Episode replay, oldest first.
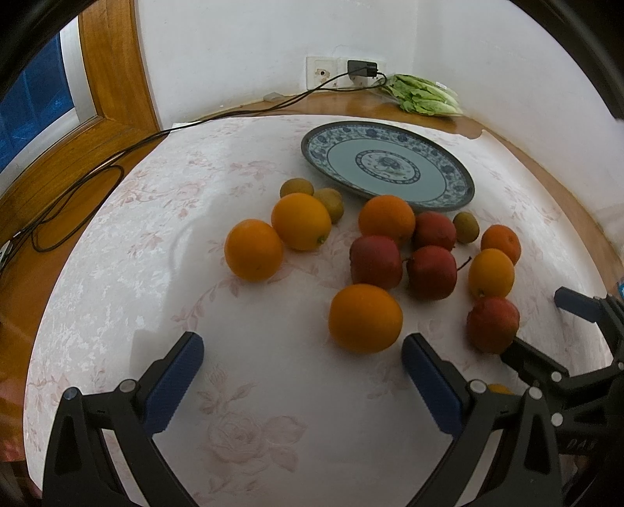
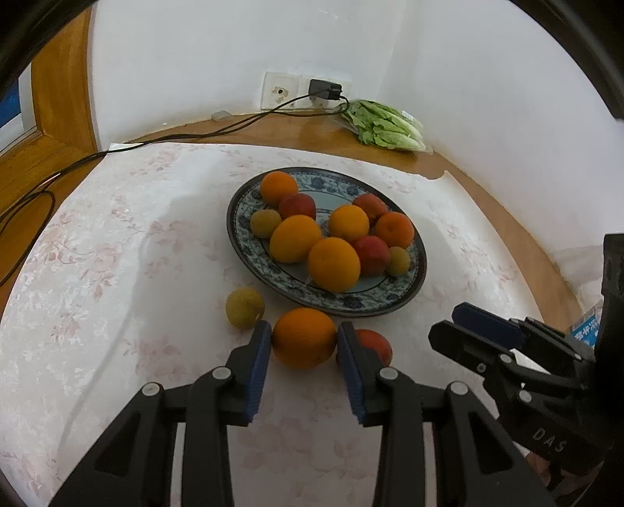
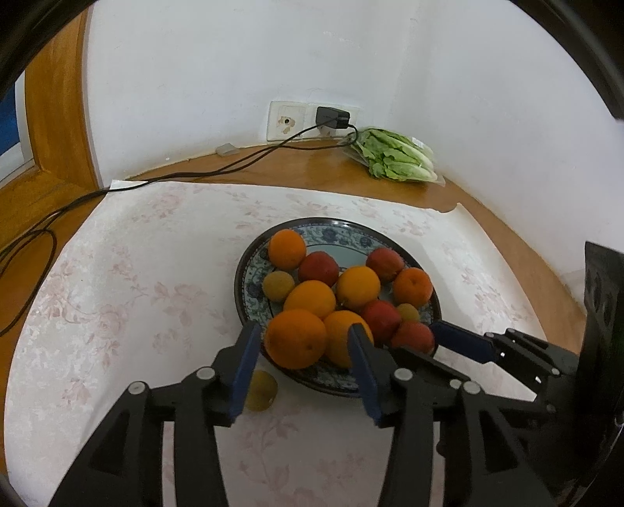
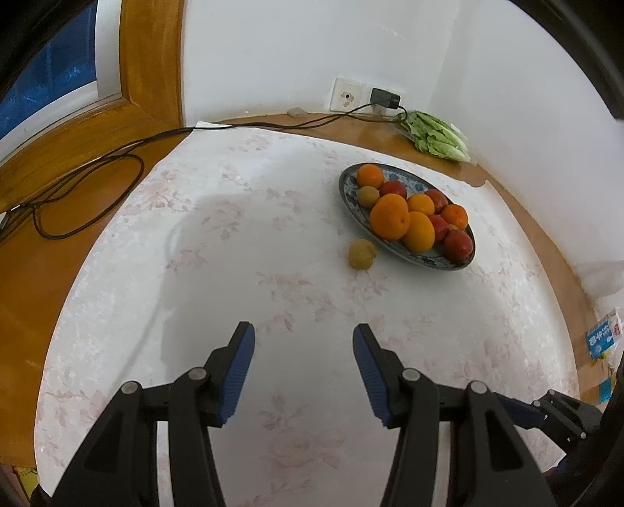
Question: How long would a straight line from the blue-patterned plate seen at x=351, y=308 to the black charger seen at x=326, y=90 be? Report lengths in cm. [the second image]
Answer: 46.9 centimeters

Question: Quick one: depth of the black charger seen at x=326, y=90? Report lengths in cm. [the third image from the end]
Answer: 40.0 centimeters

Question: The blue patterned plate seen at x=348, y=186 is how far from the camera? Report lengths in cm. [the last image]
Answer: 25.0 centimeters

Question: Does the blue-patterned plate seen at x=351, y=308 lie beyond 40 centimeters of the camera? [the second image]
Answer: No

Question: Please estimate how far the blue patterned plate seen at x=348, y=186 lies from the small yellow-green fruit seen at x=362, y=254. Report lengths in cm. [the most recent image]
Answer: 10.3 centimeters

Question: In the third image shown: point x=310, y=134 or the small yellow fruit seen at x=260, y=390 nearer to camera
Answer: The small yellow fruit seen at x=260, y=390

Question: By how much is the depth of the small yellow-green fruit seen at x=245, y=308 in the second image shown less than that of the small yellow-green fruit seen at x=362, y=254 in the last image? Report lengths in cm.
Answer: 5.2 centimeters

